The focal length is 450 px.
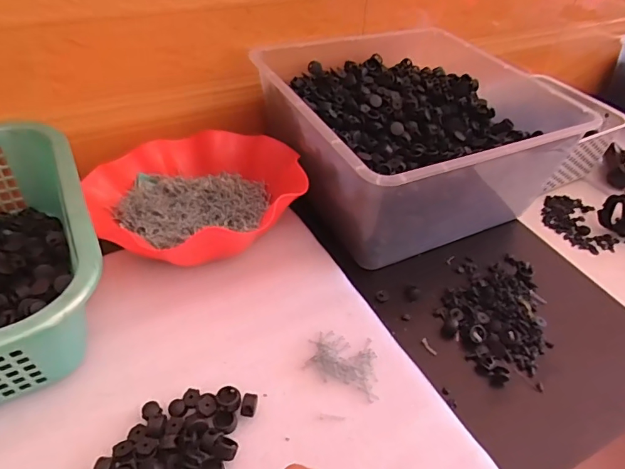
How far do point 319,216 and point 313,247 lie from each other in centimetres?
4.4

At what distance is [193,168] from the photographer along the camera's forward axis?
562 millimetres

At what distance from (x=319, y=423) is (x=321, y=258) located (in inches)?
7.05

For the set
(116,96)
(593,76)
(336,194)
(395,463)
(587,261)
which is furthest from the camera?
(593,76)

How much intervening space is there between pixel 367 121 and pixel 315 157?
0.106 meters

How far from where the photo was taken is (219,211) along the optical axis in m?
0.504

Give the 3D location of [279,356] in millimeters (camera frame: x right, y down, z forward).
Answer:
(-28, 106, 395)

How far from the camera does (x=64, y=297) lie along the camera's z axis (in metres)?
0.308

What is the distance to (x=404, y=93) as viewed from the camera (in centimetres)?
59.0

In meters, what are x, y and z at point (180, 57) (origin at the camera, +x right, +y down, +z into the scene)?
(-0.153, -0.206, 0.533)

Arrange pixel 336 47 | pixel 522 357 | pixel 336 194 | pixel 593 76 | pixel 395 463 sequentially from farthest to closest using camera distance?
pixel 593 76
pixel 336 47
pixel 336 194
pixel 522 357
pixel 395 463

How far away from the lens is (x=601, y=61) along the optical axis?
959 millimetres

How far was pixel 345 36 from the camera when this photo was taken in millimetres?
614

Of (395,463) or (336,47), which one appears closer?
(395,463)

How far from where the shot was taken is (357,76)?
60.8cm

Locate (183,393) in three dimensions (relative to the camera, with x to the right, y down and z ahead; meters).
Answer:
(-0.101, 0.125, 0.359)

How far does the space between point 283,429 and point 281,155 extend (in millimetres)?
311

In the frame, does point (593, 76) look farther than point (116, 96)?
Yes

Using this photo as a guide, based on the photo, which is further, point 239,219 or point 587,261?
point 587,261

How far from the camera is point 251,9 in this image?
526mm

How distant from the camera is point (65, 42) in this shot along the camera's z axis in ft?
1.549

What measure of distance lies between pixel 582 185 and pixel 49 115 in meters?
0.847

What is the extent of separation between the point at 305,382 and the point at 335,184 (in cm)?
19.7
